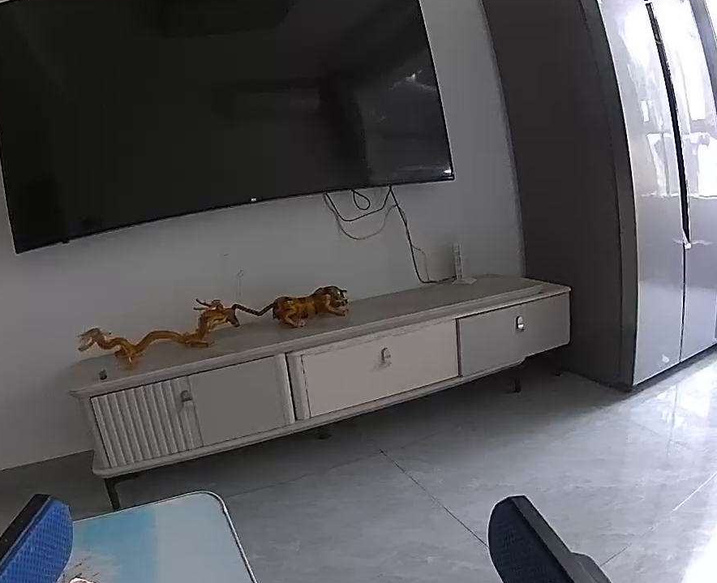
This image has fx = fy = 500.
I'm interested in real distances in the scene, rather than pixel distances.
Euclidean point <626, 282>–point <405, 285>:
0.87 meters
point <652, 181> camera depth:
1.63 meters
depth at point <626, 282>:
1.68 meters
